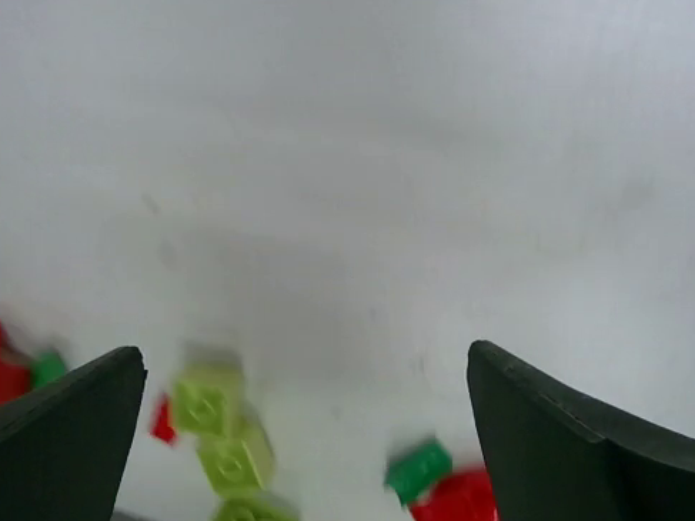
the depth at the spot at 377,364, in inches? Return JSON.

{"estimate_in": 11.1}

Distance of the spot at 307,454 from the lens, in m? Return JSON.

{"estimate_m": 0.306}

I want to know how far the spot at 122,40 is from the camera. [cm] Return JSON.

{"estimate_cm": 25.6}

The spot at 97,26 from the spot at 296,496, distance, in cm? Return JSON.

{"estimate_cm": 26.4}

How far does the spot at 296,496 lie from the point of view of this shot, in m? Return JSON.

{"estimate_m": 0.316}

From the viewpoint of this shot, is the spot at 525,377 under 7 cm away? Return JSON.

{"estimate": false}

